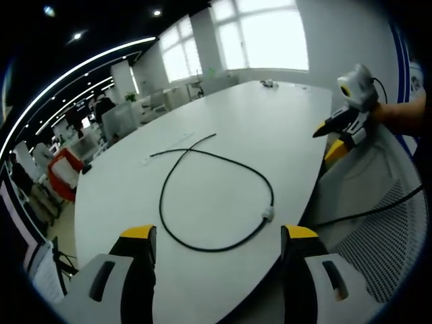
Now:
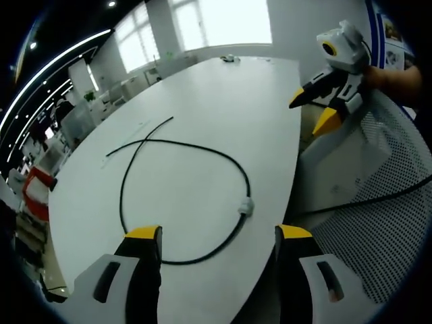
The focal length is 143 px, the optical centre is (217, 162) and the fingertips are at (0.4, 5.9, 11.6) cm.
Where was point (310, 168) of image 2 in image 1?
[329, 186]
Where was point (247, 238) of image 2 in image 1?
[265, 237]
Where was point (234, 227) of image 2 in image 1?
[256, 227]
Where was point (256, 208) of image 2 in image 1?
[276, 215]
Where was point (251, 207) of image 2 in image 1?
[272, 214]
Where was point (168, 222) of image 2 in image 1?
[201, 218]
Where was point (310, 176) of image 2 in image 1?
[328, 193]
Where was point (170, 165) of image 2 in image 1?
[210, 173]
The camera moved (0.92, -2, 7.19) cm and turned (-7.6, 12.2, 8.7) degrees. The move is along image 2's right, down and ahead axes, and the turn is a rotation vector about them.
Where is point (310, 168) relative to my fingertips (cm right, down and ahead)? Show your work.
In image 1: (329, 186)
Lens distortion: too large to triangulate
Depth ≈ 24.4 cm
Right of the camera ≈ 18.8 cm
Down from the camera ≈ 1.2 cm
Offset = (right, down, depth) - fingertips = (18.8, 1.2, 24.4) - (0.4, 5.9, 11.6) = (18.4, -4.7, 12.8) cm
Would the fingertips close on that exact spot? no
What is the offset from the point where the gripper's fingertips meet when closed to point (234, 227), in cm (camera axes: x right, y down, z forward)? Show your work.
In image 1: (256, 227)
Lens distortion: too large to triangulate
Depth ≈ 22.7 cm
Right of the camera ≈ 2.9 cm
Down from the camera ≈ 11.1 cm
Offset = (right, down, depth) - fingertips = (2.9, 11.1, 22.7) - (0.4, 5.9, 11.6) = (2.5, 5.2, 11.1) cm
Would the fingertips close on that exact spot? no
